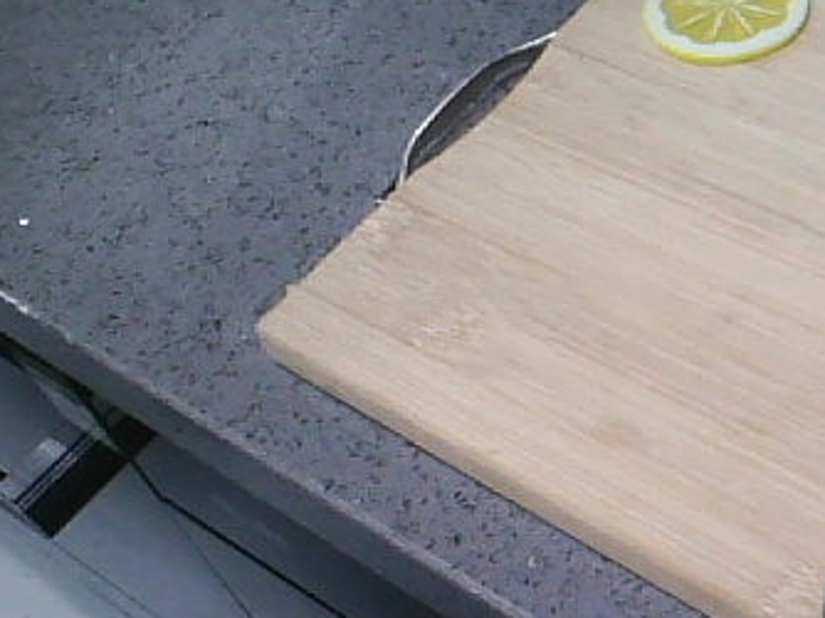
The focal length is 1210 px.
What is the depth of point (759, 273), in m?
0.367
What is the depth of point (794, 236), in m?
0.374
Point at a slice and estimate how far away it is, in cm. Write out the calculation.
Location: (722, 8)
Opposite edges: (645, 9), (806, 9)
Apparent size = 806 - 645 = 161 px
Actual size ~ 5.7 cm
Distance from the camera = focal length * actual size / apparent size = 1210 * 5.7 / 161 = 42.8 cm
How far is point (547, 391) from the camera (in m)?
0.350
